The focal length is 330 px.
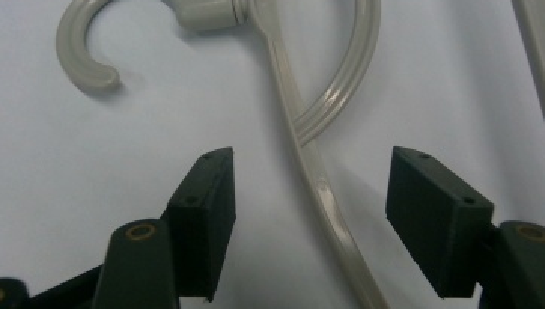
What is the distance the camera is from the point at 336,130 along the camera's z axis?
13.3cm

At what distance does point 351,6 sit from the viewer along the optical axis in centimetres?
14.8

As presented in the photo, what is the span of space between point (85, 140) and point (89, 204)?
27 mm

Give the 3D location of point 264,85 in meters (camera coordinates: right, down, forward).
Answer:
(-0.003, -0.029, 0.140)

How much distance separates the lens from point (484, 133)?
0.13 meters

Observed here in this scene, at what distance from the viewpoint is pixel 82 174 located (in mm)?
134

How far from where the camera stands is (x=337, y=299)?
117 mm

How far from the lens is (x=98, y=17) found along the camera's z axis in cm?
15.1

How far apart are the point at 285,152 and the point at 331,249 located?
0.04 metres

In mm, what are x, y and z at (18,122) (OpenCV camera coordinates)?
(-107, -13, 140)

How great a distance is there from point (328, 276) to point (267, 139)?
0.06 metres

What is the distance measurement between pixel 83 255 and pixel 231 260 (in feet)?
0.18

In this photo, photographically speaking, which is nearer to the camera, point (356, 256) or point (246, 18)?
point (356, 256)

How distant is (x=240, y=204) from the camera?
12.7 cm

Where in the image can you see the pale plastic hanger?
(318, 181)

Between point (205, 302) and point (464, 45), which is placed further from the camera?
point (464, 45)

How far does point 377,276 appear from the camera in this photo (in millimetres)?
118
